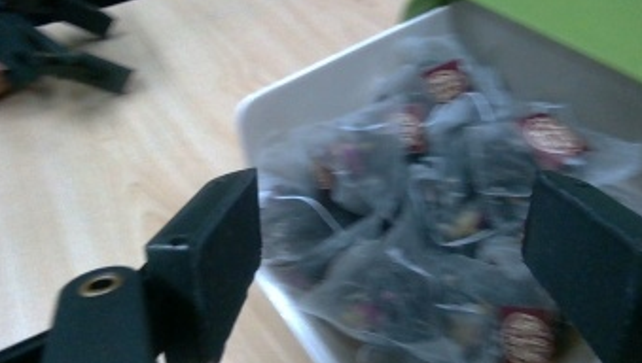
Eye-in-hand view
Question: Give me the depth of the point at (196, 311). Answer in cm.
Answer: The depth is 7.0 cm.

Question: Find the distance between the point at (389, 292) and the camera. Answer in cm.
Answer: About 13.6 cm from the camera.

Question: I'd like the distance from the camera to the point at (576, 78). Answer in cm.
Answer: 15.8 cm, roughly.

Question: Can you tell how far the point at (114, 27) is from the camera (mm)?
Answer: It's 410 mm away.

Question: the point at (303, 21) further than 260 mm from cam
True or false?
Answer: true

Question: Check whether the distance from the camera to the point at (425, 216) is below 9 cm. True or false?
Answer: false

